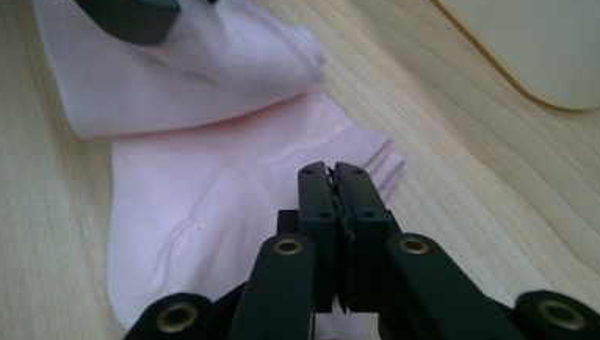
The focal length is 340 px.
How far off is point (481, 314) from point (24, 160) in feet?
0.481

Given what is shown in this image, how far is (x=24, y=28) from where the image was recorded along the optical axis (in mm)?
151

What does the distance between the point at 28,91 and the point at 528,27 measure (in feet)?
0.658

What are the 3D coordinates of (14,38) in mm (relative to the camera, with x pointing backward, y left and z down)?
(-148, 125, -58)

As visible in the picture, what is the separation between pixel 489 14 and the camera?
14.6 cm

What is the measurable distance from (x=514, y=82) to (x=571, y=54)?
0.028 meters

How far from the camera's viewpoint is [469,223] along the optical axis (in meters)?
0.120

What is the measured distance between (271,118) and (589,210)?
4.82 inches

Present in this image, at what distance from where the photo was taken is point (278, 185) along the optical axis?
108 mm

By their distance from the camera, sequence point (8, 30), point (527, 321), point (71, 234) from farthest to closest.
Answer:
1. point (8, 30)
2. point (71, 234)
3. point (527, 321)

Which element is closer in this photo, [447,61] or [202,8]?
[202,8]

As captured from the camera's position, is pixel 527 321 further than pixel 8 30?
No

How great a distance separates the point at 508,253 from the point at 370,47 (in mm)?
103

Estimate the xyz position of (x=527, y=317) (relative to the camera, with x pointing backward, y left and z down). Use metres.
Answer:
(-0.050, -0.034, 0.022)

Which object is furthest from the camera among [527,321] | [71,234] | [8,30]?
[8,30]

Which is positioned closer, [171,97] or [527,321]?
[527,321]

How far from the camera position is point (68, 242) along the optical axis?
109 millimetres

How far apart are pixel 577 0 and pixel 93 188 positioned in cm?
17.8

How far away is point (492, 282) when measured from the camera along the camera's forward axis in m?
0.111

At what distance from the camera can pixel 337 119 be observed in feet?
0.416

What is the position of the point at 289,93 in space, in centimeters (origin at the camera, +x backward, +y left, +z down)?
(-11.4, 0.4, -2.6)

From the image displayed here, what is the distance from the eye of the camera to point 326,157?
0.114 metres

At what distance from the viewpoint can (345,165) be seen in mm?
90
